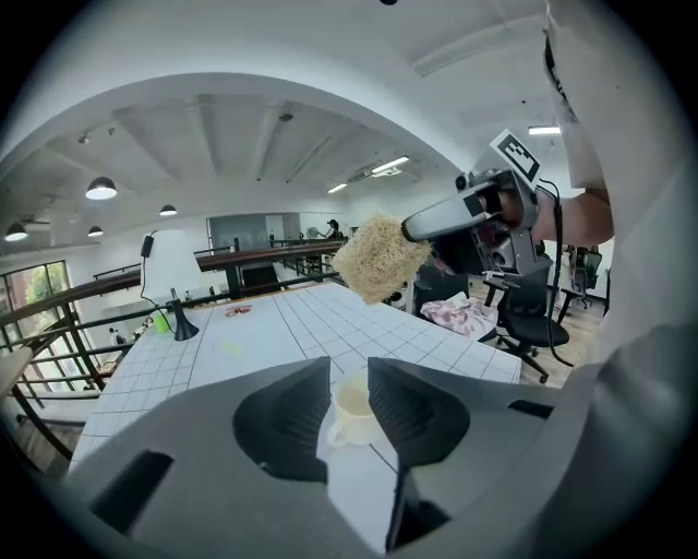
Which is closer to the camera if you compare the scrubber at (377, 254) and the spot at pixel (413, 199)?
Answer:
The scrubber at (377, 254).
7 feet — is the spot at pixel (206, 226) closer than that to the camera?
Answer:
No.
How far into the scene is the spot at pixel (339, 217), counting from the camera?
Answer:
Approximately 21.3 feet.
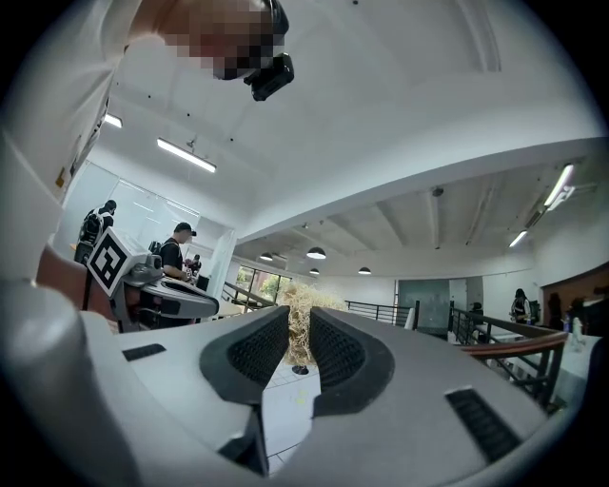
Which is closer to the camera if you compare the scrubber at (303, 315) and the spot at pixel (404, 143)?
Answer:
The scrubber at (303, 315).
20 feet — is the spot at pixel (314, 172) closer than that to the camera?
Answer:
Yes.
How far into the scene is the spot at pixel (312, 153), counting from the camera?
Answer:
Approximately 7.5 feet.
